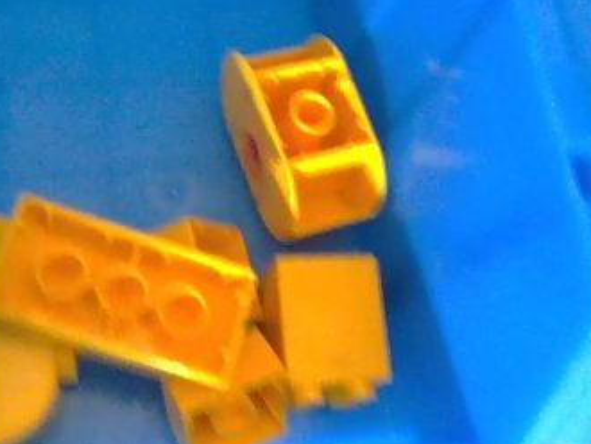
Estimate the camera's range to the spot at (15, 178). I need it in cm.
22.9 centimeters
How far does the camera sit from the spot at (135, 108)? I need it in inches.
9.8 inches
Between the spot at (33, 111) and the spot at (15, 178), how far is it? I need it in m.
0.025 meters
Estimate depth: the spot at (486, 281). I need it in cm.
17.7 centimeters
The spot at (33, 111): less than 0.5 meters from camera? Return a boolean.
true
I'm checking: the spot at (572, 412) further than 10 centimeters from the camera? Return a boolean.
true
